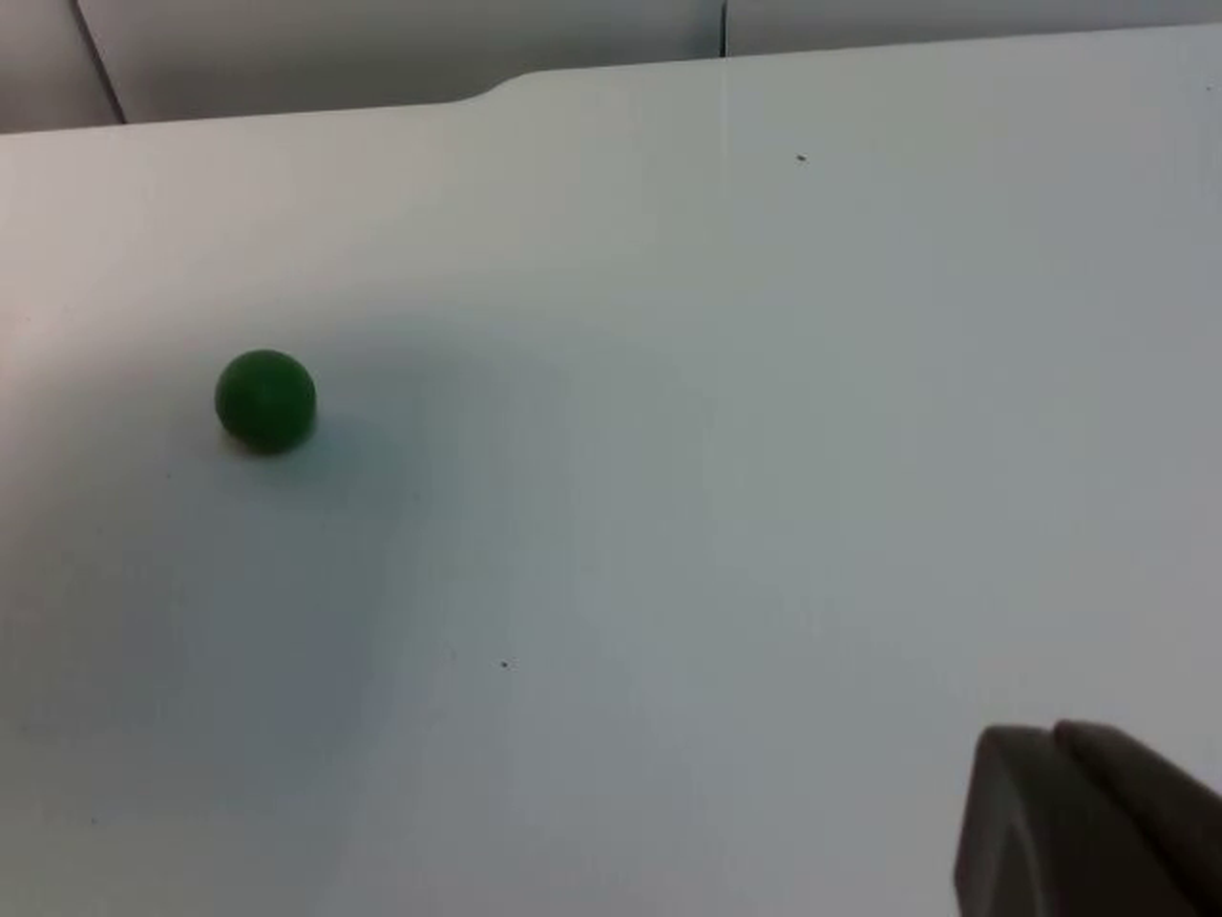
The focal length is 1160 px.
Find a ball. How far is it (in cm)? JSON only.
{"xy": [264, 402], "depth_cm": 50.2}
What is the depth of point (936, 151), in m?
0.656
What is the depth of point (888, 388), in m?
0.532
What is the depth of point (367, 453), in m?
0.522
